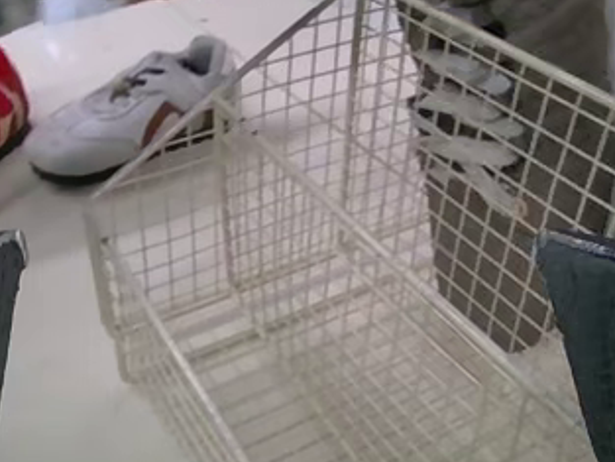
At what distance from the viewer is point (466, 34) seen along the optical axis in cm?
27.1

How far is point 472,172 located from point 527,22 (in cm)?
6.8

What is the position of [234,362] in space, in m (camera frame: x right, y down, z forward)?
(-0.039, 0.070, 0.409)

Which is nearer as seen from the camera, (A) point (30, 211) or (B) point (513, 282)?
(B) point (513, 282)

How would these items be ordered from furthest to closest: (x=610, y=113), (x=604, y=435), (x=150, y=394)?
1. (x=150, y=394)
2. (x=610, y=113)
3. (x=604, y=435)

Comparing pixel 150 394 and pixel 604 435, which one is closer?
pixel 604 435

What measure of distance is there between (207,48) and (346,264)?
20.1 centimetres

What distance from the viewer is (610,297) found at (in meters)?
0.088

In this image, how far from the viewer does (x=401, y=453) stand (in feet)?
1.207

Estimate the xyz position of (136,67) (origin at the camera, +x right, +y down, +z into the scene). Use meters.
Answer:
(-0.123, -0.118, 0.549)

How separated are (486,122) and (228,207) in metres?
0.141

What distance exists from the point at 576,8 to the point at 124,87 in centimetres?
35.4

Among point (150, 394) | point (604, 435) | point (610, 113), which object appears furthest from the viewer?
point (150, 394)

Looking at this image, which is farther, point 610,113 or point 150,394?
point 150,394

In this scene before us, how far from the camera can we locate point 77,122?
51.9 cm

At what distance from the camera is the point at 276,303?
42.1 centimetres

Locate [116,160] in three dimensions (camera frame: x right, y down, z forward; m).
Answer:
(-0.130, -0.048, 0.520)

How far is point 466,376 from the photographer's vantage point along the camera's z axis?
0.404m

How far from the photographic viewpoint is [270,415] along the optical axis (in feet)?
1.257

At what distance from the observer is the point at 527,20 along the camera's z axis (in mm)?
257

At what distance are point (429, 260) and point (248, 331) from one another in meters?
0.113

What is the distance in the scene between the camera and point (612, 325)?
0.286 feet

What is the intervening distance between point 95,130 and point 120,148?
0.068ft
